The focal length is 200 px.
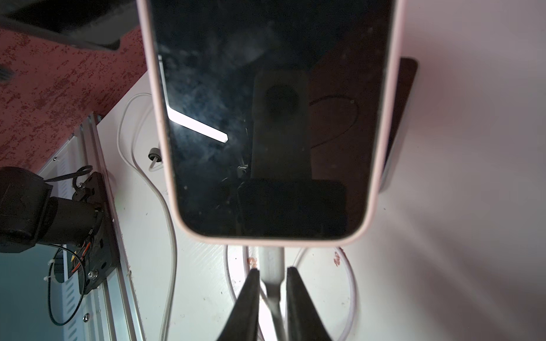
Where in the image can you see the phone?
(266, 116)

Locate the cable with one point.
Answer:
(271, 258)

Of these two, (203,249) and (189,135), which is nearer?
(189,135)

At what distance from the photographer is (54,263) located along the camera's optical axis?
0.337 meters

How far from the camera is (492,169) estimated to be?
6.68 inches

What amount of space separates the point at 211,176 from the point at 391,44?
0.208 ft

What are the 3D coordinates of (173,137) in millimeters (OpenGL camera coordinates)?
(-33, 10, -65)

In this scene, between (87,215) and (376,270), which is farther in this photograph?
(87,215)

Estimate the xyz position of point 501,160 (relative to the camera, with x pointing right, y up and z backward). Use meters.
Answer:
(0.193, 0.008, -0.169)

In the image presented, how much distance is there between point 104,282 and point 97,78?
445mm

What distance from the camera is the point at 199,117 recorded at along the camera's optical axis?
6.2 centimetres

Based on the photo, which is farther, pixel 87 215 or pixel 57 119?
pixel 57 119

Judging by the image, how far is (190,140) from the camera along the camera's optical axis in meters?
0.064

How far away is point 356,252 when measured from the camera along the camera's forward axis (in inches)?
7.36

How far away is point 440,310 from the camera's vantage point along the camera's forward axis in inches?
6.07

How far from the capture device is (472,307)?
0.487ft

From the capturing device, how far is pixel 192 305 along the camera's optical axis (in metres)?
0.230

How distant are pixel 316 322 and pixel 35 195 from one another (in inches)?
15.35
